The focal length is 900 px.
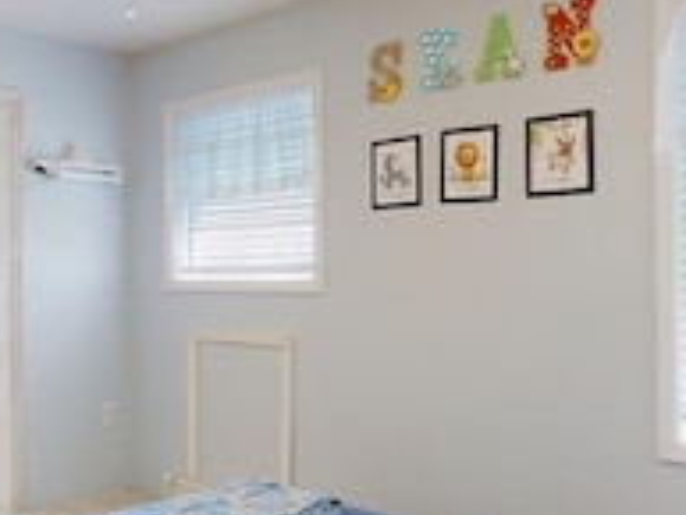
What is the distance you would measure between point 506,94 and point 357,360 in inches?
46.9

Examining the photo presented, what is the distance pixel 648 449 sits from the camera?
307 centimetres

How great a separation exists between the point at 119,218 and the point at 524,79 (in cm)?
222

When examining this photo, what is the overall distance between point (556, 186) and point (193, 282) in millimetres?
1843

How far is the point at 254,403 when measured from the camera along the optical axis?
4111 millimetres

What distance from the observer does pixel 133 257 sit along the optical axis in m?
4.62

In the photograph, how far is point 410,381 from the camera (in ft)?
11.9

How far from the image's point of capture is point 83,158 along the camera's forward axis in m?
4.39

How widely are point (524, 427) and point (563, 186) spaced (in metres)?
0.84

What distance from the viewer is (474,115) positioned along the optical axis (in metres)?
3.46

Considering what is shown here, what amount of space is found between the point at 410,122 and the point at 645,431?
54.7 inches

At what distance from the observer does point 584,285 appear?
3.20 m

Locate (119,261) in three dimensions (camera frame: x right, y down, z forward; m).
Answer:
(-1.20, 0.02, 4.59)

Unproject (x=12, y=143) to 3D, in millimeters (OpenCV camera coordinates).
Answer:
(-1589, -544, 4079)

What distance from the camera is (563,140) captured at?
324 centimetres

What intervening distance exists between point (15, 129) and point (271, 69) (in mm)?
1238

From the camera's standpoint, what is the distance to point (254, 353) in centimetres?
412

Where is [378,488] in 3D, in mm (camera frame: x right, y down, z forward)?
(102, 924, 3702)
